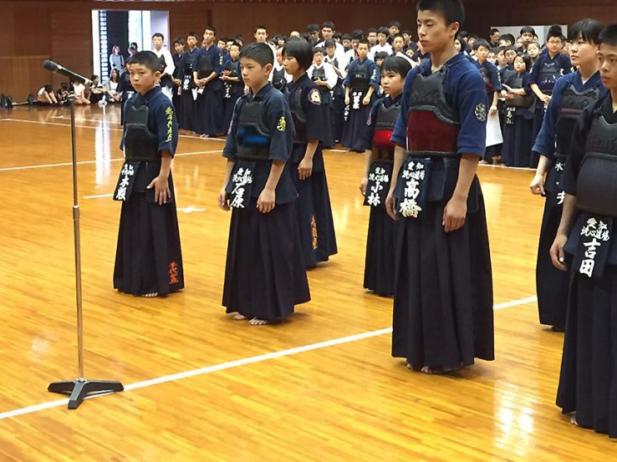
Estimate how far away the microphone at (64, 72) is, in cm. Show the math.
Opposite edges: (43, 61), (90, 84)
True size across the view ≈ 26.9 cm
Apparent size = sqrt((90 - 43)^2 + (84 - 61)^2) = 52 px
Focal length ≈ 1000 px
Depth = focal length * true size / apparent size = 1000 * 26.9 / 52 = 517.3 cm
